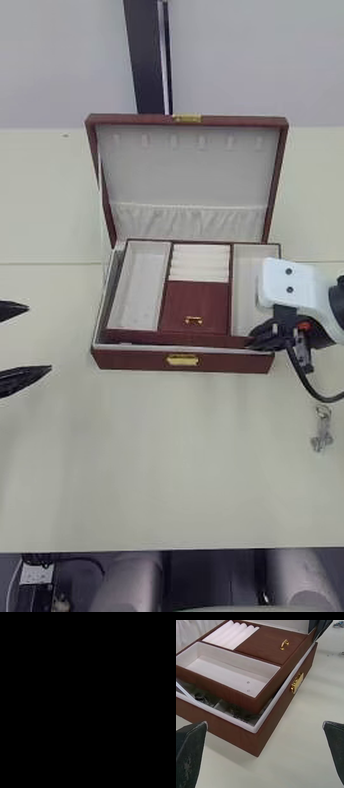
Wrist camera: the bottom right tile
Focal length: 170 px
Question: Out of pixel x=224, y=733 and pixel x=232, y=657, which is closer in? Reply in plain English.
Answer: When pixel x=224, y=733 and pixel x=232, y=657 are compared by distance to the camera, the closer is pixel x=224, y=733.

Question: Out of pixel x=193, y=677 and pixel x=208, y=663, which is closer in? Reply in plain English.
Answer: When pixel x=193, y=677 and pixel x=208, y=663 are compared by distance to the camera, the closer is pixel x=193, y=677.

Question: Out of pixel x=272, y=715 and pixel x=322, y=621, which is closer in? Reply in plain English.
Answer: When pixel x=272, y=715 and pixel x=322, y=621 are compared by distance to the camera, the closer is pixel x=272, y=715.

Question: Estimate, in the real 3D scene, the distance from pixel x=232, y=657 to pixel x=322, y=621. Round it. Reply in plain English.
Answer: Pixel x=322, y=621 lies at a distance from pixel x=232, y=657 of about 15 cm.

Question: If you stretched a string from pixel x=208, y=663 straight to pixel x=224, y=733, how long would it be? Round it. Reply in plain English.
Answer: The distance from pixel x=208, y=663 to pixel x=224, y=733 is 12 cm.

